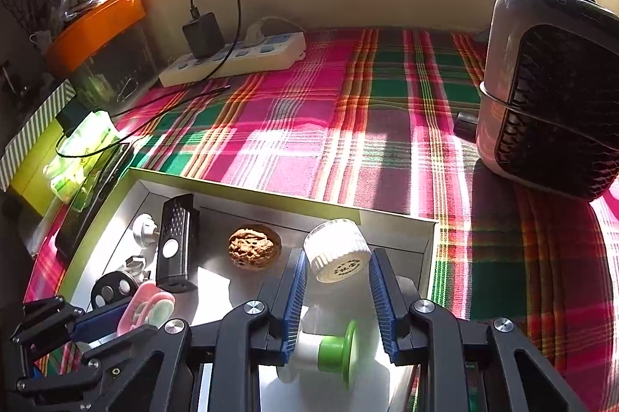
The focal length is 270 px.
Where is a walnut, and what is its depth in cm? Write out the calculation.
Position in the image: (253, 246)
Edges: (254, 224), (254, 270)
Apparent size = 270 − 224 = 46 px
Real size ≈ 2.5 cm
Depth = focal length × real size ÷ apparent size = 270 × 2.5 ÷ 46 = 14.7 cm
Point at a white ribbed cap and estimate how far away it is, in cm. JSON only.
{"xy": [337, 252], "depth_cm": 10.9}
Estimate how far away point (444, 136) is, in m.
0.196
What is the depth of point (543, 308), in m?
0.107
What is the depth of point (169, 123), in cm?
28.3
